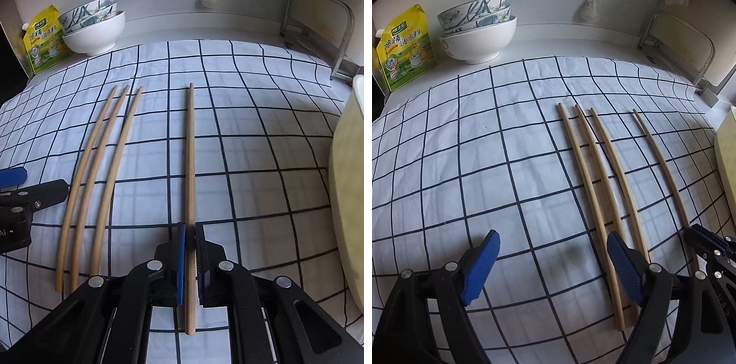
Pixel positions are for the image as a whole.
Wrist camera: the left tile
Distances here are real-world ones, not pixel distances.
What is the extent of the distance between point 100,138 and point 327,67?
1.151 feet

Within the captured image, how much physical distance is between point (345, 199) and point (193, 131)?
14.1 cm

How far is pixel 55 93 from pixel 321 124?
15.36 inches

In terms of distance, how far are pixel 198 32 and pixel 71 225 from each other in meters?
0.416

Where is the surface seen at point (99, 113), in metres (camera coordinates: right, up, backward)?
(-0.097, 0.080, -0.192)

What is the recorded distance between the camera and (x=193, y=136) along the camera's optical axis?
0.542 feet

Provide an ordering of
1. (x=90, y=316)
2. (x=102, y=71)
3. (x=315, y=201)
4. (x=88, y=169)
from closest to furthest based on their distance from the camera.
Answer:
(x=90, y=316) → (x=315, y=201) → (x=88, y=169) → (x=102, y=71)

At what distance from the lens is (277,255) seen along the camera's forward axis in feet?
0.373

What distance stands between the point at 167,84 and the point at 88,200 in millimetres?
160

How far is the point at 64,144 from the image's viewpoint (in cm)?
17.6

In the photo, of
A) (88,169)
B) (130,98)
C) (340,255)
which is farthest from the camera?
(130,98)

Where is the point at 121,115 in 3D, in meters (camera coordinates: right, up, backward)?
(-0.066, 0.073, -0.185)

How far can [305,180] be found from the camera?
0.138 metres

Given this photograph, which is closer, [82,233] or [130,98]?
[82,233]

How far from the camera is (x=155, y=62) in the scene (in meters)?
0.229

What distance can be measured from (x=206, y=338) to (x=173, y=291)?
72 mm

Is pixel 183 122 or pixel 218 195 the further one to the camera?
pixel 183 122

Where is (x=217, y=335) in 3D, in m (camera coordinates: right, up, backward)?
(0.023, -0.103, -0.091)

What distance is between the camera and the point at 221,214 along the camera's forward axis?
13.2 centimetres

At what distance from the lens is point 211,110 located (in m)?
0.180

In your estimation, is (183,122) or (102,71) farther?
(102,71)

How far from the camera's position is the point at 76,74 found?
0.237 m

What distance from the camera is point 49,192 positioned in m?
0.110
